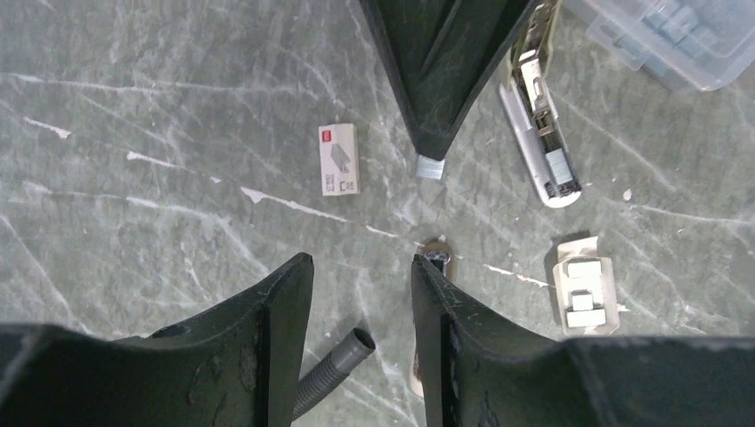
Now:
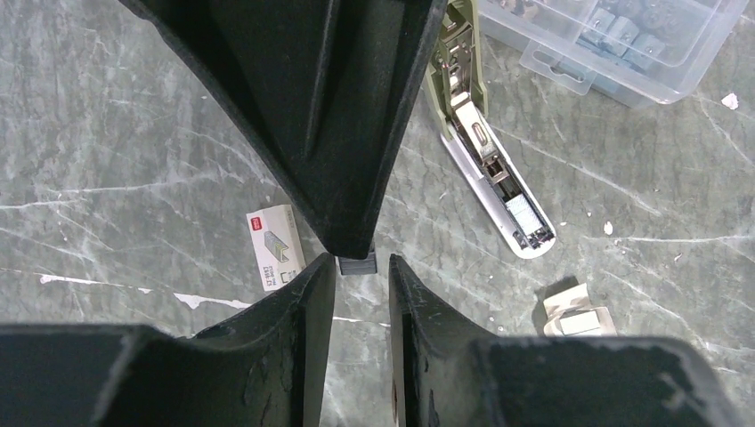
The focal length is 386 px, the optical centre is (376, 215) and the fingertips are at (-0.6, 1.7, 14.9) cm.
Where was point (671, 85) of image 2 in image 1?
[715, 74]
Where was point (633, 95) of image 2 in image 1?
[678, 80]
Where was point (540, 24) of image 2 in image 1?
[613, 0]
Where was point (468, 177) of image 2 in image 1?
[516, 128]
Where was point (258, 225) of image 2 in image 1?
[328, 137]
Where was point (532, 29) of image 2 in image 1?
[604, 4]
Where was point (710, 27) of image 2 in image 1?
out of view
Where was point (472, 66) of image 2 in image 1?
[547, 26]
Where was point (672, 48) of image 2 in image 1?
[723, 43]
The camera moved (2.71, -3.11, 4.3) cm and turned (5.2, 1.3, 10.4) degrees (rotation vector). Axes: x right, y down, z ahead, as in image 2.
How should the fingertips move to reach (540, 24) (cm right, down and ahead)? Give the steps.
Same point in image 1: (613, 0)
Lens distortion: small, but the shift is too small to rely on once the turn is undone
Estimated depth ~ 21.7 cm
Right of the camera ~ 9.4 cm
Down from the camera ~ -10.9 cm
Offset = (right, down, depth) - fingertips = (9.4, -10.9, 21.7) - (-0.6, 1.7, 14.9) = (10.0, -12.6, 6.8) cm
Would closing now pinch that exact spot? no
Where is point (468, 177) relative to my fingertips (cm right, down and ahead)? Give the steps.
Same point in image 1: (516, 128)
Lens distortion: small
Without the rotation = (516, 128) rotated by (-5.2, -1.3, -10.4) degrees = (489, 142)
Shift in y = 142 - 177 = -35 px
Pixels from centre = 142 - 215 = -73 px
Depth = (focal length * move down - pixels from centre * move ahead) / shift = (386 * (-3.11) - (-73) * 4.3) / (-35) = (-1200.46 - (-313.9)) / (-35) = -886.56 / (-35) = 25.3 cm
Right of the camera = (x - centre x) * depth / focal length = (468 - 376) * 25.3 / 386 = 6.0 cm
Down from the camera = (y - centre y) * depth / focal length = (177 - 215) * 25.3 / 386 = -2.5 cm
Offset = (right, down, depth) - fingertips = (6.0, -2.5, 25.3) - (-0.6, 1.7, 14.9) = (6.6, -4.2, 10.4) cm
Would closing now pinch that exact spot? no
